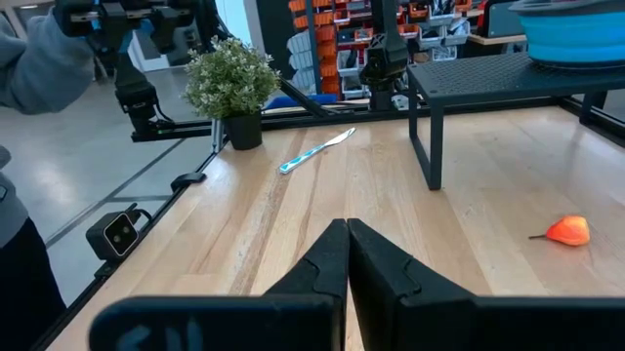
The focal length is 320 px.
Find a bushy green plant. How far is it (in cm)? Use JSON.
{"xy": [232, 83], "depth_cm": 58.2}
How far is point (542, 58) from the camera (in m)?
0.424
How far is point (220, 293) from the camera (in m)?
0.330
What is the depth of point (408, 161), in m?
0.536
